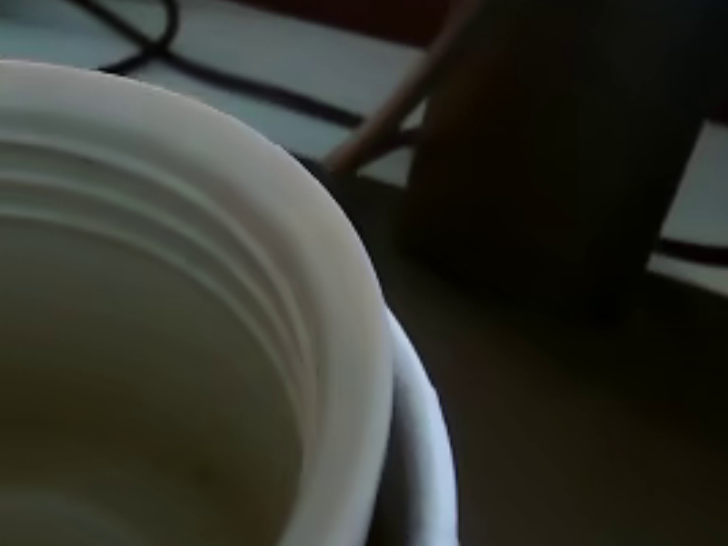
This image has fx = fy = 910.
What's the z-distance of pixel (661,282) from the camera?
approximately 347 millimeters
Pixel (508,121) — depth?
approximately 286 millimeters
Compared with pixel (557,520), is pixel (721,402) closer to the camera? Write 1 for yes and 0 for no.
0
